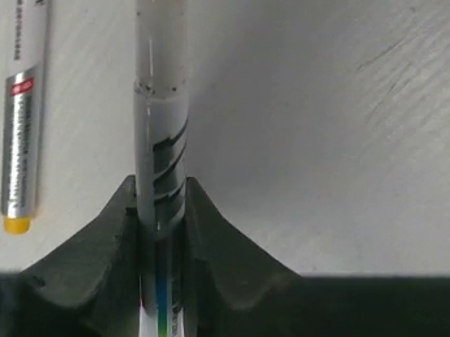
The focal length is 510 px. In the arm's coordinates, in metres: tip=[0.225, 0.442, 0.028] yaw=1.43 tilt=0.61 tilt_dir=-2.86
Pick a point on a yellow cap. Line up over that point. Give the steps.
Yellow cap: at (13, 225)
Where the gripper would land: (166, 183)
Offset right in the picture ≈ -0.049 m
Offset up in the picture ≈ -0.018 m
Picture right, in the arm's axes = (cos(yaw), sin(yaw)) = (cos(1.43), sin(1.43)) = (0.140, 0.990)
Picture up, in the arm's axes = (-sin(yaw), cos(yaw)) = (-0.990, 0.140)
Move = offset right · picture right + offset up · picture up = -0.049 · (0.140, 0.990) + (-0.018) · (-0.990, 0.140) = (0.011, -0.051) m
Target = tip + move = (0.225, 0.442) + (0.011, -0.051) = (0.236, 0.391) m
Length of the move = √(0.011² + (-0.051)²) = 0.052 m
Lined up before the move (within 0.02 m)? 0.052 ≥ 0.02, so no
